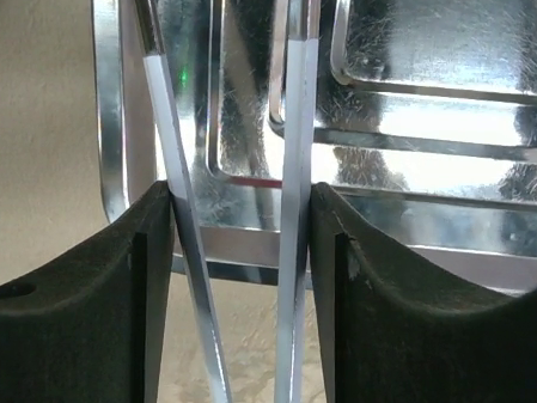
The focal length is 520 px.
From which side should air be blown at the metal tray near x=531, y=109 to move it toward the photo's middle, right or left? right
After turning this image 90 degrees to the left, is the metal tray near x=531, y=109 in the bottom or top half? top
